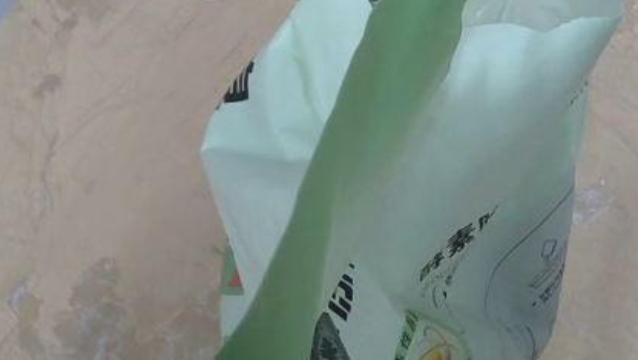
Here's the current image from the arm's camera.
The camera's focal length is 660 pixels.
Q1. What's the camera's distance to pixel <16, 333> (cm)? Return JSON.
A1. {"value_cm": 40.6}

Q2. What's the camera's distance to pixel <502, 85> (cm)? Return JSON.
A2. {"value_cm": 17.6}

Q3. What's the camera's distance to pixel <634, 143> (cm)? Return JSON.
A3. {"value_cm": 43.2}

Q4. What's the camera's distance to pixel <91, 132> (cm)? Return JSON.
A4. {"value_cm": 46.7}

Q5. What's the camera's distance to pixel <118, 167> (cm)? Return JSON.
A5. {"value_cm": 45.3}

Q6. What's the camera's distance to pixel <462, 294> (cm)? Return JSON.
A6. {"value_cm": 23.1}

